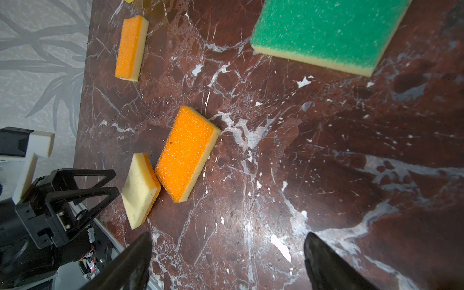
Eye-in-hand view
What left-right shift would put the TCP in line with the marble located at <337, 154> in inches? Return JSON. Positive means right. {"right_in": 3.9}
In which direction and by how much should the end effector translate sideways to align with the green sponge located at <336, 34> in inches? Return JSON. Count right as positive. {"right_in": 3.5}
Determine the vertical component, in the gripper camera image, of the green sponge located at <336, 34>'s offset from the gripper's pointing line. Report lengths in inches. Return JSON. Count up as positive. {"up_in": 4.1}
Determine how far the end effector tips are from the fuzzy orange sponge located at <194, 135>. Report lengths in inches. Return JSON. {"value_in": 5.8}
